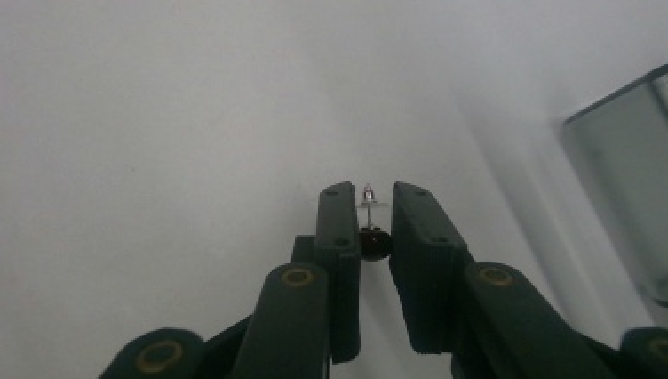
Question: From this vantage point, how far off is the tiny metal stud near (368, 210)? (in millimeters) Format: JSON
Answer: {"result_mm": 110}

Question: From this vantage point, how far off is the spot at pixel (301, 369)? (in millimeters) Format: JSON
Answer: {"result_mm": 49}

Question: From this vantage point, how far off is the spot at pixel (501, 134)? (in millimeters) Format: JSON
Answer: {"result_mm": 132}

